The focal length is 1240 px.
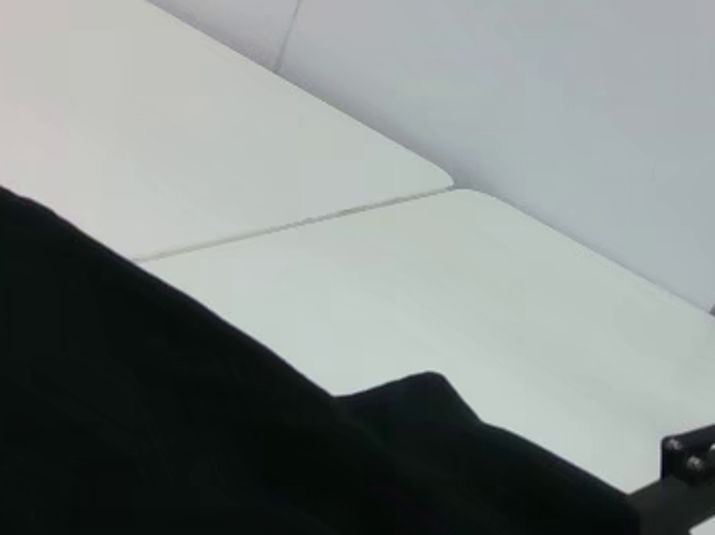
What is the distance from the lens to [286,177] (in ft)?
2.354

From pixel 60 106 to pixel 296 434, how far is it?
314mm

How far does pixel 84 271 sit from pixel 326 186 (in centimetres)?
24.6

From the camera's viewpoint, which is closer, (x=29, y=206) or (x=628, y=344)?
(x=29, y=206)

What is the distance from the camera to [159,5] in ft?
3.094

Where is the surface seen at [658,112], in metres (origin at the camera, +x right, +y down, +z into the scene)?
(0.188, -0.097, 0.780)

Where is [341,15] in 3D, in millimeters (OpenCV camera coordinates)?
(-11, -175, 873)

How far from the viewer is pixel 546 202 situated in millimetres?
829

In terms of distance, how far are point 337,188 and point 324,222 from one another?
62 millimetres

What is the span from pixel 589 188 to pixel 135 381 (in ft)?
1.446

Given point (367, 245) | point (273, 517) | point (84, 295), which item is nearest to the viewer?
point (273, 517)

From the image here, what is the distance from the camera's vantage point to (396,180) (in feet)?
2.592

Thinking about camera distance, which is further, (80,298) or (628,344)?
(628,344)

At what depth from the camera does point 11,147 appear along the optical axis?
2.006 feet

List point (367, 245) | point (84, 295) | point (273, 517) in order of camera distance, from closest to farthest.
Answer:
point (273, 517)
point (84, 295)
point (367, 245)

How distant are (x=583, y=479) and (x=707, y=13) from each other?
384mm

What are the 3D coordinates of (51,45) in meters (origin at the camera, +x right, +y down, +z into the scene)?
(-0.184, -0.133, 0.763)

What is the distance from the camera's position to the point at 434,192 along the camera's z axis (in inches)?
31.54

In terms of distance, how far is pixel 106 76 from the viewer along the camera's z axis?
29.61 inches

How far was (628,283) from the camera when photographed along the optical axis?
0.784m

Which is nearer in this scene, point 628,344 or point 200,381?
point 200,381

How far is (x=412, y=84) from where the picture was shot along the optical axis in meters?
0.858

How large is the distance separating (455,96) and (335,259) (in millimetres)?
244
